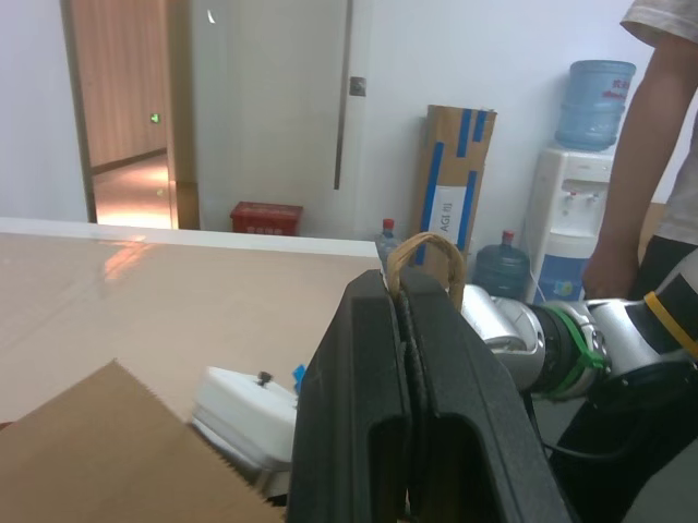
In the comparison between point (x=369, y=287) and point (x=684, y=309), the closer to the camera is point (x=369, y=287).
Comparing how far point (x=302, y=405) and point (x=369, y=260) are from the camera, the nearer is point (x=302, y=405).
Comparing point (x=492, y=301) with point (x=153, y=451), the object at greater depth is point (x=492, y=301).
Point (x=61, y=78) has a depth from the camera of 38.9 inches.
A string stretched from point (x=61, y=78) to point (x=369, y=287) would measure 47.5 inches.
